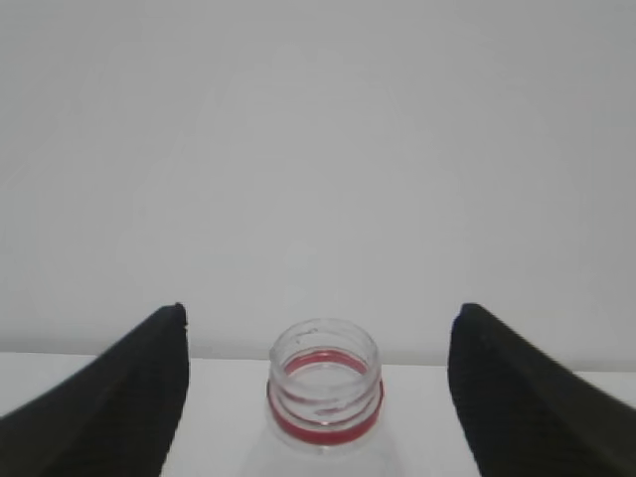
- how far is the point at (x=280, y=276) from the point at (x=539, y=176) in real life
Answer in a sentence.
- That's roughly 21.9 cm.
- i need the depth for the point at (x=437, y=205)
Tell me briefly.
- Around 37.7 cm.
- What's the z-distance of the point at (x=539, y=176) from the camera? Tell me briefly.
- Maybe 36.1 cm.
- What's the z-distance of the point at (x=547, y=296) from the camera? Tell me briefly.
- Around 41.1 cm.
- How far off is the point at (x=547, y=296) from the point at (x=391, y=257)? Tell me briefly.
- Just about 13.6 cm.
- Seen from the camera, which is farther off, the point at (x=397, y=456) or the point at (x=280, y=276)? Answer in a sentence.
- The point at (x=280, y=276) is deeper.
